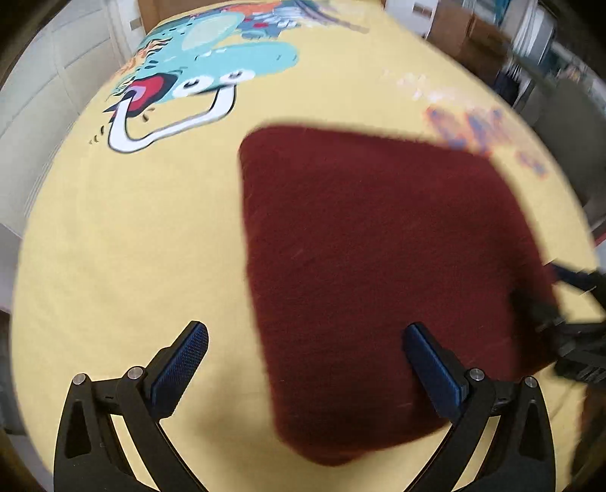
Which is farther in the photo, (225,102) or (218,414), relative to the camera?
(225,102)

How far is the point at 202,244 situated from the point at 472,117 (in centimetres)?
49.4

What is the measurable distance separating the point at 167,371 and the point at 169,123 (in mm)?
339

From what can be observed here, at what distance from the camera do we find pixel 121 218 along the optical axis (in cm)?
20.0

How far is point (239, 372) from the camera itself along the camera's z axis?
0.510 feet

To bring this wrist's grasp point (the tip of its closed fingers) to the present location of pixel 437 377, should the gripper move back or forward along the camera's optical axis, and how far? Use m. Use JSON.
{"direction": "back", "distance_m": 0.055}

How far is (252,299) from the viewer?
0.572 ft

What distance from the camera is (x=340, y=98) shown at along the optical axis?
0.28 meters

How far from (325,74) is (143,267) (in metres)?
0.40

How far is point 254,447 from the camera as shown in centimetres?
13.1

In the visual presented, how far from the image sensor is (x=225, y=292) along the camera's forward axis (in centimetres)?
17.7

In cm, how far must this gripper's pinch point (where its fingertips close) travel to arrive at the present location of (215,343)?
8.2

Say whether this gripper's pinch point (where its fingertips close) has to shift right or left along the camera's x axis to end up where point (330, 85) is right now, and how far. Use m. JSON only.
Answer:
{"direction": "right", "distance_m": 0.041}

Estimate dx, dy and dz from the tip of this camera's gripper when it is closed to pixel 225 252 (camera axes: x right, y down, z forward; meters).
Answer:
(-0.066, -0.038, 0.058)

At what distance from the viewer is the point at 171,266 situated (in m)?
0.18

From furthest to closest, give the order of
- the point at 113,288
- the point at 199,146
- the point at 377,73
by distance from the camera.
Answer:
the point at 377,73, the point at 199,146, the point at 113,288

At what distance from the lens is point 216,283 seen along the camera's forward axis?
179 millimetres

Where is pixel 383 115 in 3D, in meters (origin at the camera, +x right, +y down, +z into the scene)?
(0.109, -0.194, 0.266)

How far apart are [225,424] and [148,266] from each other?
6.08 inches

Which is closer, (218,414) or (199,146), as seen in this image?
(218,414)

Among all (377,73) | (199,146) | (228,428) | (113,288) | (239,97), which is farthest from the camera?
(377,73)

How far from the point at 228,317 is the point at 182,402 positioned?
0.09 m

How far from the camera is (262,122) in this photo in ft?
0.82

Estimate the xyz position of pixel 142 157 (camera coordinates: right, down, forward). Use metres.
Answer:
(-0.214, -0.131, 0.234)

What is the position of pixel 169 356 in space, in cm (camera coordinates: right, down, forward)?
(-5.6, 4.2, 7.8)

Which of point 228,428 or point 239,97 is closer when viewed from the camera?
point 228,428

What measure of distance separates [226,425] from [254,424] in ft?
0.08
